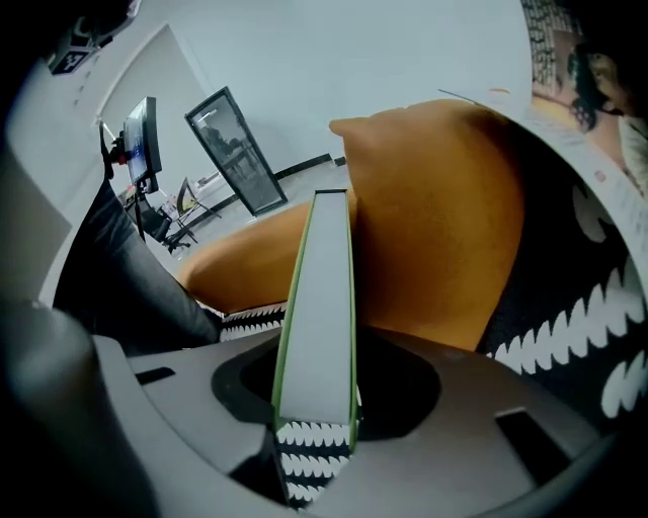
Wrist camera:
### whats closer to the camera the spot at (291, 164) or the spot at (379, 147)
spot at (379, 147)

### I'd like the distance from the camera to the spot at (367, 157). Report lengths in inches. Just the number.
4.6

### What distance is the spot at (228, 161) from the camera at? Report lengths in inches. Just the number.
41.9

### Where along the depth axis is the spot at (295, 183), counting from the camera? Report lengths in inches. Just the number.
62.8

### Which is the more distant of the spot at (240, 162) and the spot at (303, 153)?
spot at (303, 153)

